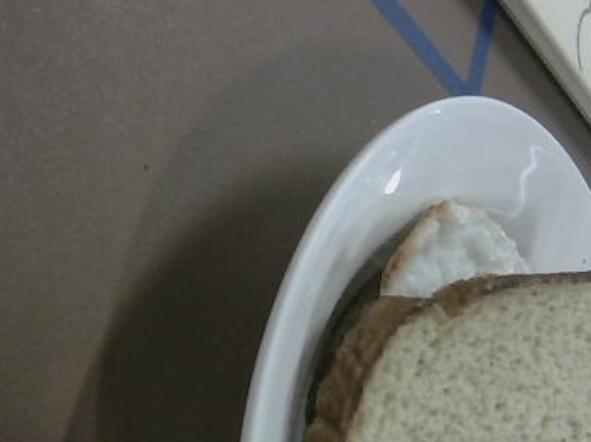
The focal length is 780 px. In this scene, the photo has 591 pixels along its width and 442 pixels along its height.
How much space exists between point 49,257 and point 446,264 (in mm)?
112

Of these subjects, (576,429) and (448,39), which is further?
(448,39)

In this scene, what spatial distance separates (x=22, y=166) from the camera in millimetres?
158

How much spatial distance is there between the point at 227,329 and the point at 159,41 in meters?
0.073

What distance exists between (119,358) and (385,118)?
12.8 cm

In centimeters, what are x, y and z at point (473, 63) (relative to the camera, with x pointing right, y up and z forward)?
(6.6, 5.8, 30.5)

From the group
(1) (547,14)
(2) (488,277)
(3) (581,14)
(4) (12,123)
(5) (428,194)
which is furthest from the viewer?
(3) (581,14)

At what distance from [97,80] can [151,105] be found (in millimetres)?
16

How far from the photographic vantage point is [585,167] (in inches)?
14.94

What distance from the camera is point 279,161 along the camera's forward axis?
0.218m

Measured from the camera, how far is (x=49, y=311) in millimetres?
160

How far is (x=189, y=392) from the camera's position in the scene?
0.187m

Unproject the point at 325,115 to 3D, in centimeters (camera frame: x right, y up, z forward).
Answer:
(0.8, 3.1, 23.5)

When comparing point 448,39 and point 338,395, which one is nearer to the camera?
point 338,395

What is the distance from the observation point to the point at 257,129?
0.212 metres

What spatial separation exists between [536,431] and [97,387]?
119 mm

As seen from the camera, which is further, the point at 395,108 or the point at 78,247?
the point at 395,108

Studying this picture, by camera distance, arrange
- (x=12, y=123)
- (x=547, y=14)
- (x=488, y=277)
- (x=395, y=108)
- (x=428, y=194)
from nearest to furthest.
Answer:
1. (x=12, y=123)
2. (x=488, y=277)
3. (x=428, y=194)
4. (x=395, y=108)
5. (x=547, y=14)

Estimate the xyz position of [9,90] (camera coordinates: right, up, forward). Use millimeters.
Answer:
(-58, 27, 157)

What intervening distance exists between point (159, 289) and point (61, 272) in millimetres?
27

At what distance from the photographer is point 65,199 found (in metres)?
0.165

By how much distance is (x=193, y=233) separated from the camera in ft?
0.629

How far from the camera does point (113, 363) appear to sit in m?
0.171
